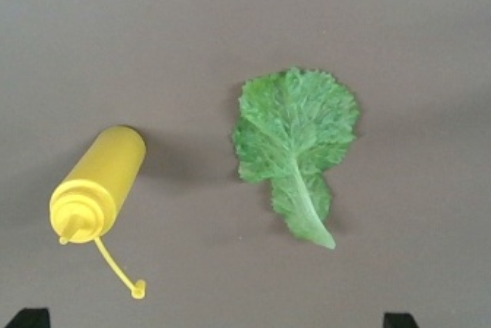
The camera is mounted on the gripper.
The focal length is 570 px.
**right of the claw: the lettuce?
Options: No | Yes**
Yes

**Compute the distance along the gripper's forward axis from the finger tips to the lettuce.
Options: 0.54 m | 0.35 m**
0.35 m

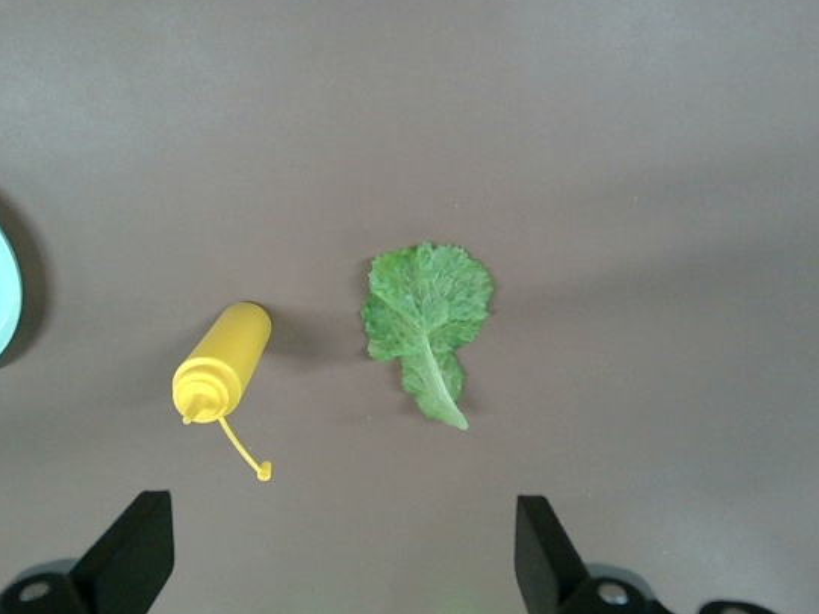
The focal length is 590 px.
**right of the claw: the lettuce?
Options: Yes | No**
Yes

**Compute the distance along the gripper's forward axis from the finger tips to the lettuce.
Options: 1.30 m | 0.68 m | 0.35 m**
0.35 m

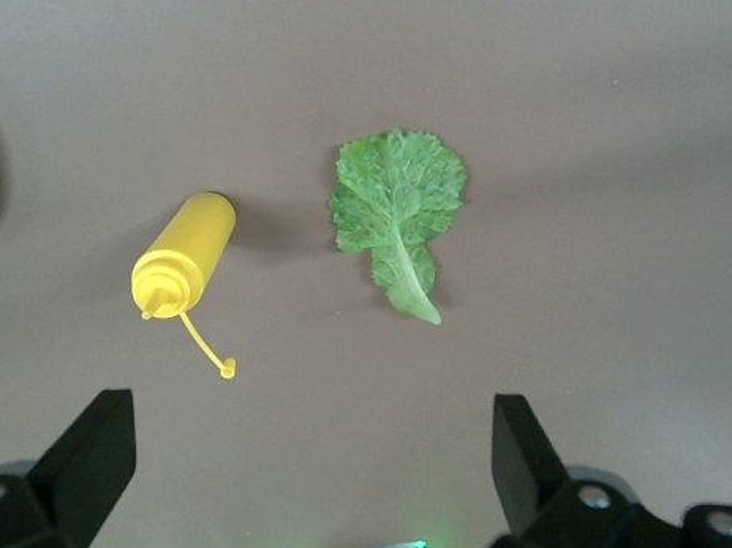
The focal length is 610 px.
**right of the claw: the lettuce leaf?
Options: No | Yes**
Yes

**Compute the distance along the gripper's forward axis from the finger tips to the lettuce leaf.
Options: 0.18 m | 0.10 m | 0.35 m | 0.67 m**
0.35 m

